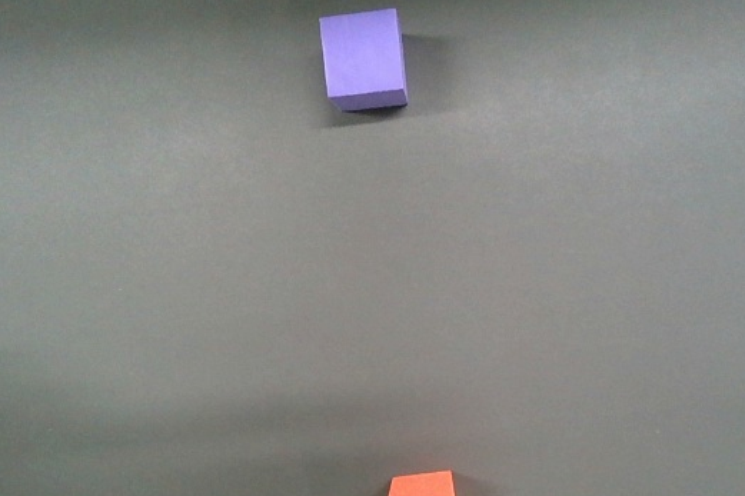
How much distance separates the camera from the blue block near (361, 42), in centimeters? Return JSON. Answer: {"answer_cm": 43.4}
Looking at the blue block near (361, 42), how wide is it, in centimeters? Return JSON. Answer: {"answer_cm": 6.1}
